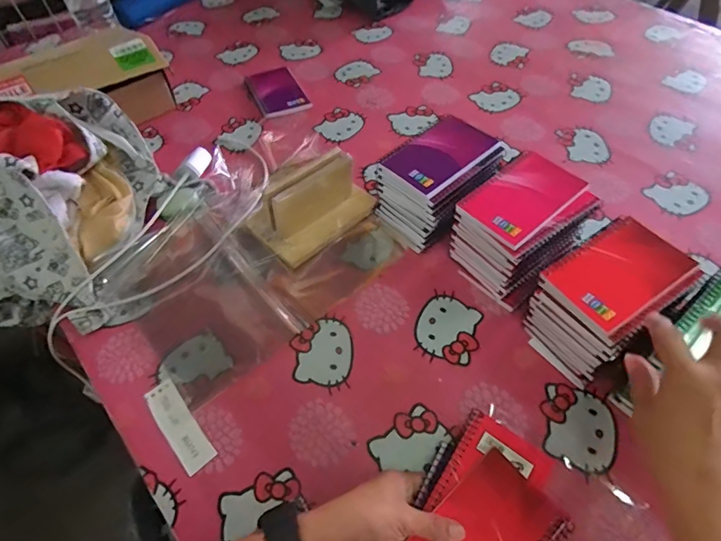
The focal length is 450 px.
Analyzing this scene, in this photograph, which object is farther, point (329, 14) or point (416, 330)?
point (329, 14)

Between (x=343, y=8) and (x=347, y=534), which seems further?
(x=343, y=8)

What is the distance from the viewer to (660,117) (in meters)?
0.725

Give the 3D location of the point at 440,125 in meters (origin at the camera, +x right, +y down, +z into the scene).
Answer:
(0.103, -0.186, 0.578)

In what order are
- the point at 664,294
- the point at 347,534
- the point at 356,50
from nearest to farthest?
the point at 347,534 → the point at 664,294 → the point at 356,50

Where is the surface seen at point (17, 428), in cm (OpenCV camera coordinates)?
(-94.2, 43.4, 123.9)

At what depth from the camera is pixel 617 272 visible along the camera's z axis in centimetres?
43.1

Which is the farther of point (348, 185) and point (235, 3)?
point (235, 3)

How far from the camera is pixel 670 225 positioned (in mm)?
595

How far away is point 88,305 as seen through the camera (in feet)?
1.759

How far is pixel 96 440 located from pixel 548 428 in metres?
1.326

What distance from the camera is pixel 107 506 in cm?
133.2

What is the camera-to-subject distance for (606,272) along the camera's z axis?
1.415ft

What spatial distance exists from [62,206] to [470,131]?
532mm

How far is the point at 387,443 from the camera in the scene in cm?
45.3

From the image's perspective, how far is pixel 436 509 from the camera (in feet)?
1.270

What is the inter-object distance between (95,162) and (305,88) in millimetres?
381

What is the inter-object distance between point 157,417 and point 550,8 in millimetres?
1051

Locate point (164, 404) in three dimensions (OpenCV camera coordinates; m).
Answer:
(-0.212, 0.145, 0.486)

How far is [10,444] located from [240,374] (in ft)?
3.872

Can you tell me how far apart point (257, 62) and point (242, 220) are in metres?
0.434

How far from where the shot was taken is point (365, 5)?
0.922 m

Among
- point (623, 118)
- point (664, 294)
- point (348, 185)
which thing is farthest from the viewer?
point (623, 118)
